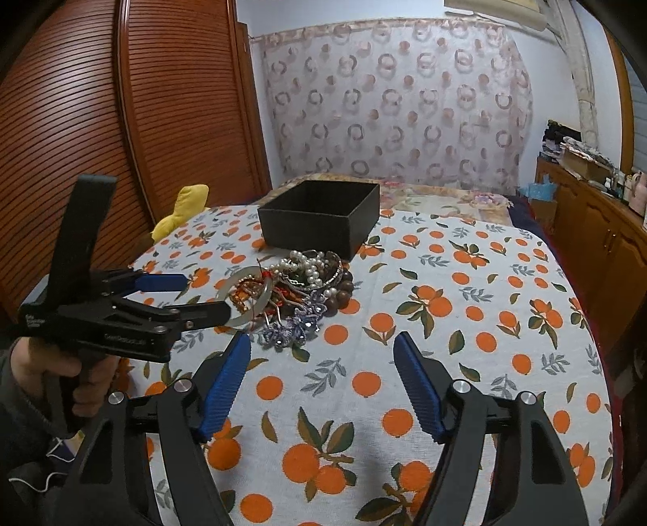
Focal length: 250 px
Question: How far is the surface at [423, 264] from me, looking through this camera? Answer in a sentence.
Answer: Looking through the camera, the surface at [423, 264] is about 27.1 centimeters away.

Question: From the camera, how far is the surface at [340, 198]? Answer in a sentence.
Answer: As far as I can tell, the surface at [340, 198] is 38.0 centimeters from the camera.

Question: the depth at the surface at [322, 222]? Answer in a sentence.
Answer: The scene depth at the surface at [322, 222] is 27.5 centimeters.

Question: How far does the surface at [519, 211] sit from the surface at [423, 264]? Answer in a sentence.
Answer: As the crow flies, the surface at [423, 264] to the surface at [519, 211] is 116.4 centimeters.

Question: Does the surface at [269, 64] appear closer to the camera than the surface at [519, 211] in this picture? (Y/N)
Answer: N.

